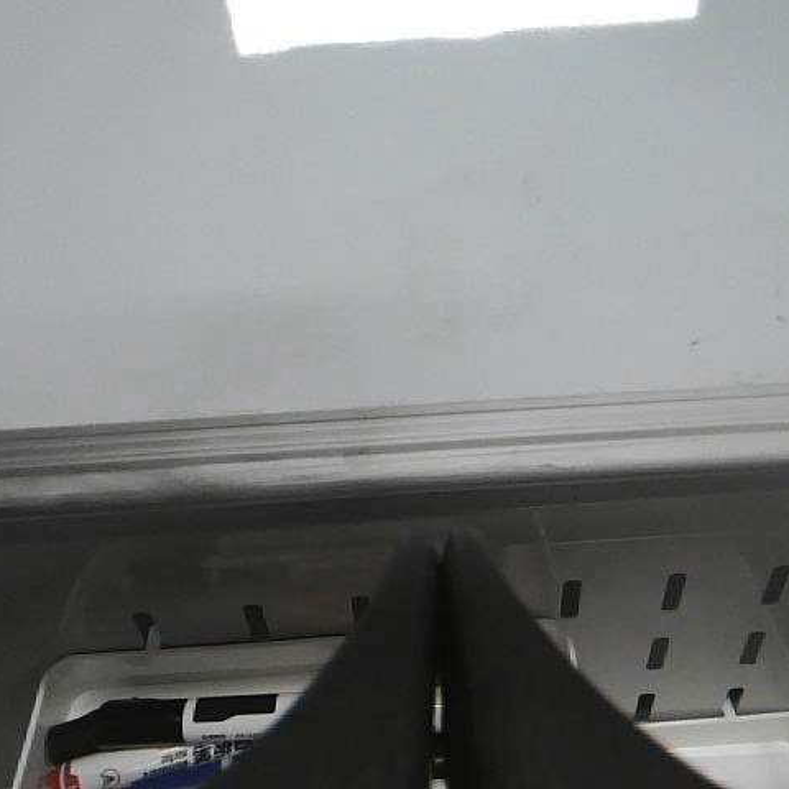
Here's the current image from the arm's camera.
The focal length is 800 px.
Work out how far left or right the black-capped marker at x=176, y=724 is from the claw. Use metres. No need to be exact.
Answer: Approximately 0.09 m left.
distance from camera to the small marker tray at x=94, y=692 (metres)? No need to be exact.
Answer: Close to 0.31 m.
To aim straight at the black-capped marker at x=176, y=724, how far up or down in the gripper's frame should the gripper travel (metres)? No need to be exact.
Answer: Just 0.15 m down.
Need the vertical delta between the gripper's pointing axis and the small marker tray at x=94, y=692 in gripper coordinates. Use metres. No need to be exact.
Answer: Offset is 0.15 m down.
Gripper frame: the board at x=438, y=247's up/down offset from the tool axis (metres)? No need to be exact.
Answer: Target offset 0.03 m up.
